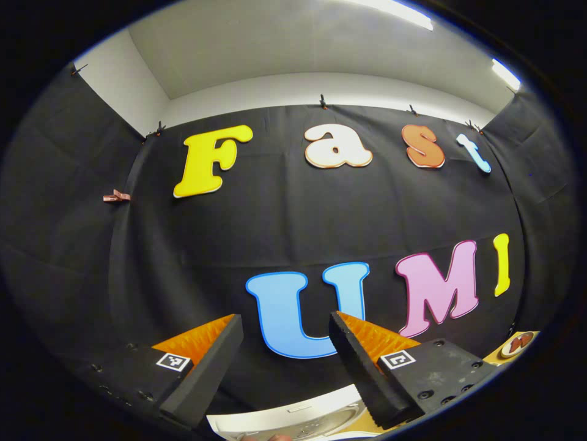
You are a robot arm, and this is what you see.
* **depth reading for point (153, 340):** 37.0 cm.
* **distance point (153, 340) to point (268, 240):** 52.5 cm.
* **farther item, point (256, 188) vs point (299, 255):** Point (256, 188).
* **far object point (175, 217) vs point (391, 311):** Point (175, 217).
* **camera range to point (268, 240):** 51.3 cm.
